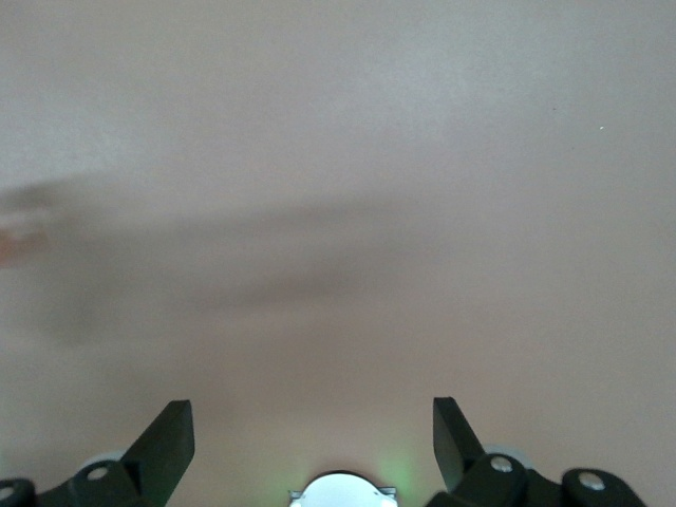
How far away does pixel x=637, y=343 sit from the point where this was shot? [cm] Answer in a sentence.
The depth of pixel x=637, y=343 is 59.2cm.
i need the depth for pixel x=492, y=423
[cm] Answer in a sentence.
The distance between the camera and pixel x=492, y=423 comes out to 65.0cm.
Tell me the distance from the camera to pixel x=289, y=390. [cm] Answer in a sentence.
The camera depth at pixel x=289, y=390 is 66.6cm.
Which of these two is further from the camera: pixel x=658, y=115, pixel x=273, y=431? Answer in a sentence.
From the camera's viewpoint, the farther of pixel x=658, y=115 and pixel x=273, y=431 is pixel x=273, y=431.
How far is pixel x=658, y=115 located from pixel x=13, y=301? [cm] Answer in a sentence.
The vector from pixel x=658, y=115 to pixel x=13, y=301 has a length of 98.3cm.
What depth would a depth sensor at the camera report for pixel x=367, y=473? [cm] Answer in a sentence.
Pixel x=367, y=473 sits 70.2cm from the camera.
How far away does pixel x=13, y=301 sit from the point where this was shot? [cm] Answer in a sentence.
The z-distance from the camera to pixel x=13, y=301 is 66.6cm.
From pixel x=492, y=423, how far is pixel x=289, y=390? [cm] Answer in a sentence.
Taking depth into account, pixel x=492, y=423 and pixel x=289, y=390 are 33.0cm apart.
